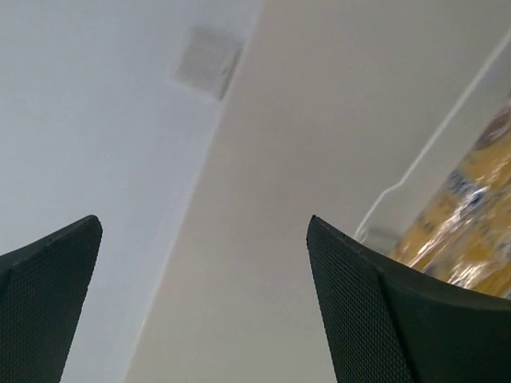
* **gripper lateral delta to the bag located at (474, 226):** 201mm to the right
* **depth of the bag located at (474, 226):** 271mm
